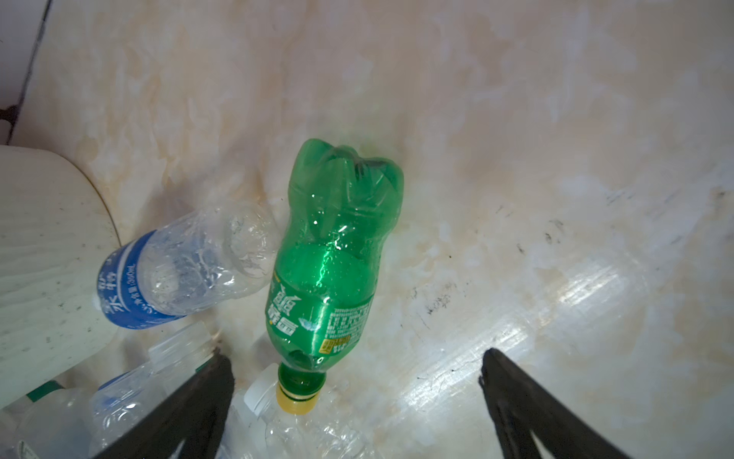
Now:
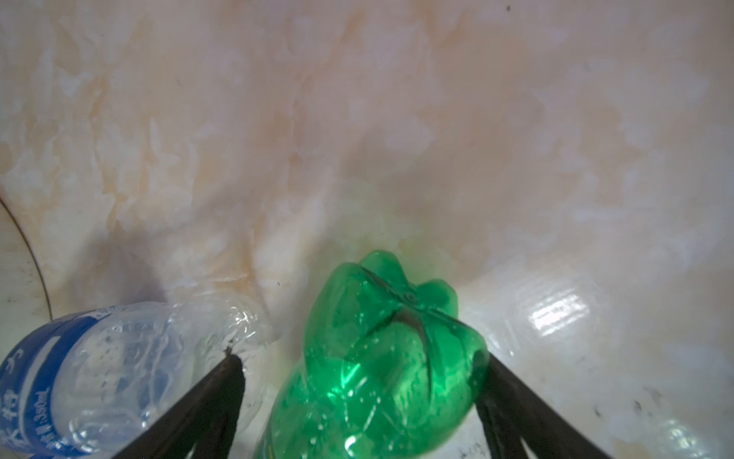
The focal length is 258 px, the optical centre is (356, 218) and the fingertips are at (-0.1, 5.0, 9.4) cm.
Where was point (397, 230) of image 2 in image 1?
[357, 138]
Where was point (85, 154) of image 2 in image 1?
[146, 133]
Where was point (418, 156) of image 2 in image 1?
[364, 81]
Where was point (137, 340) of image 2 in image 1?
[185, 231]
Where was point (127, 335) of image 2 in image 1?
[178, 231]
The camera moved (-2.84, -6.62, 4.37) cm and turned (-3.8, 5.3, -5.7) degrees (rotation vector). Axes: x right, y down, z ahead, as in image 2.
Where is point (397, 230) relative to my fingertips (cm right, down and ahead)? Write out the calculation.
In image 1: (357, 138)
Lens distortion: small
Without the rotation = (357, 138) rotated by (3.8, -5.3, 5.7) degrees = (342, 118)
Disparity in y = 118 − 230 = -112 px
Pixels from centre = 118 − 218 = -100 px
Depth = (focal length × move down − pixels from centre × move ahead) / disparity = (258 × (-6.62) − (-100) × 4.37) / (-112) = (-1707.96 − (-437)) / (-112) = -1270.96 / (-112) = 11.3 cm
Right of the camera = (x − centre x) × depth / focal length = (397 − 356) × 11.3 / 258 = 1.8 cm
Down from the camera = (y − centre y) × depth / focal length = (230 − 218) × 11.3 / 258 = 0.5 cm
Offset = (right, down, depth) − fingertips = (1.8, 0.5, 11.3) − (-0.1, 5.0, 9.4) = (1.9, -4.5, 1.9) cm
Between the fingers? no
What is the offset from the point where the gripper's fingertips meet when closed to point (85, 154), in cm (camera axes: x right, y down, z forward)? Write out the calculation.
In image 1: (146, 133)
Lens distortion: small
Without the rotation = (146, 133) rotated by (3.8, -5.3, 5.7) degrees = (108, 81)
Disparity in y = 81 − 154 = -73 px
Pixels from centre = 81 − 218 = -137 px
Depth = (focal length × move down − pixels from centre × move ahead) / disparity = (258 × (-6.62) − (-137) × 4.37) / (-73) = (-1707.96 − (-598.69)) / (-73) = -1109.27 / (-73) = 15.2 cm
Right of the camera ≈ -16.0 cm
Down from the camera ≈ -3.5 cm
Offset = (right, down, depth) − fingertips = (-16.0, -3.5, 15.2) − (-0.1, 5.0, 9.4) = (-15.9, -8.5, 5.8) cm
Between the fingers? no
